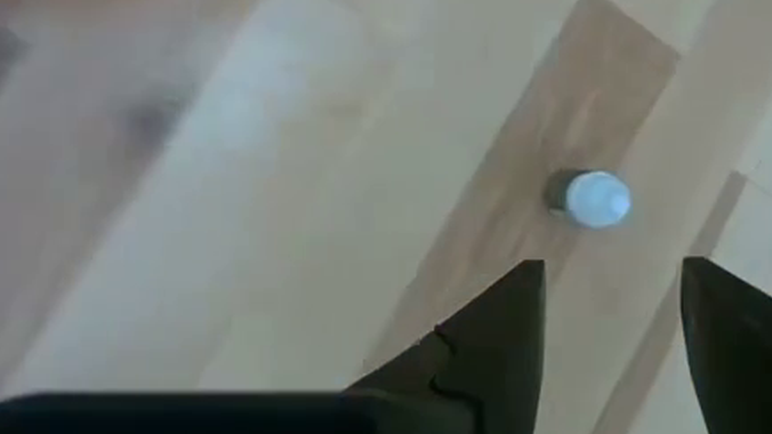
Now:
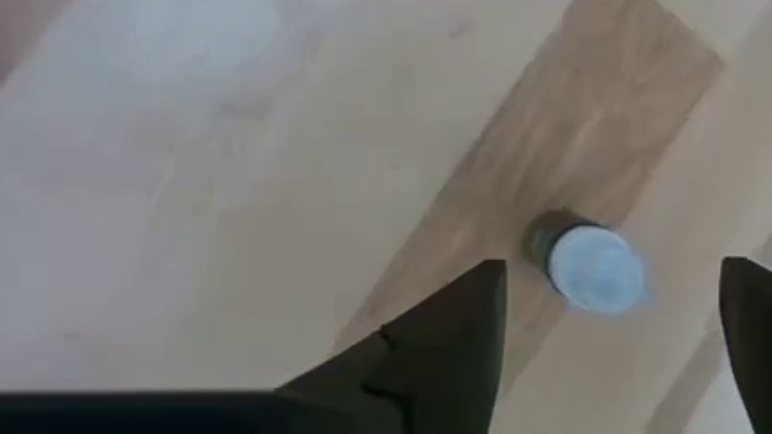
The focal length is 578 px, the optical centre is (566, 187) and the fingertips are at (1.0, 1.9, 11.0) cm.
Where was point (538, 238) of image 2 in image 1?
[555, 188]
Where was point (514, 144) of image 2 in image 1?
[533, 122]
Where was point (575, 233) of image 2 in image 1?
[581, 175]
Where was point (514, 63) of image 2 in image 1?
[528, 65]
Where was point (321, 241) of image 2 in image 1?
[401, 199]
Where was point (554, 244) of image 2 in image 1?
[567, 186]
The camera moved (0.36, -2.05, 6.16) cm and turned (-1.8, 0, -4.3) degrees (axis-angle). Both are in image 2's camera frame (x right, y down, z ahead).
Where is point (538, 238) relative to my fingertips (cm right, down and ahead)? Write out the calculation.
Same point in image 1: (555, 188)
Lens distortion: small
Corrected for the turn = (555, 188) rotated by (1.8, 0, 4.3) degrees = (556, 169)
Shift in y = 169 - 238 = -69 px
Pixels from centre = 169 - 187 = -18 px
Depth = (focal length × move down - pixels from centre × move ahead) / shift = (578 × (-2.05) - (-18) × 6.16) / (-69) = (-1184.9 - (-110.88)) / (-69) = -1074.02 / (-69) = 15.6 cm
Right of the camera = (x - centre x) × depth / focal length = (538 - 566) × 15.6 / 578 = -0.8 cm
Down from the camera = (y - centre y) × depth / focal length = (238 - 187) × 15.6 / 578 = 1.4 cm
From the fingertips = (right, down, depth) - fingertips = (-0.8, 1.4, 15.6) - (1.0, 1.9, 11.0) = (-1.8, -0.5, 4.6) cm
Between the fingers? no
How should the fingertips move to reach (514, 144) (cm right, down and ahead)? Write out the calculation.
Same point in image 1: (533, 122)
Lens distortion: small
Corrected for the turn = (533, 122) rotated by (1.8, 0, 4.3) degrees = (539, 101)
Shift in y = 101 - 144 = -43 px
Pixels from centre = 101 - 187 = -86 px
Depth = (focal length × move down - pixels from centre × move ahead) / shift = (578 × (-2.05) - (-86) × 6.16) / (-43) = (-1184.9 - (-529.76)) / (-43) = -655.14 / (-43) = 15.2 cm
Right of the camera = (x - centre x) × depth / focal length = (514 - 566) × 15.2 / 578 = -1.4 cm
Down from the camera = (y - centre y) × depth / focal length = (144 - 187) × 15.2 / 578 = -1.1 cm
From the fingertips = (right, down, depth) - fingertips = (-1.4, -1.1, 15.2) - (1.0, 1.9, 11.0) = (-2.4, -3.0, 4.2) cm
Between the fingers? no
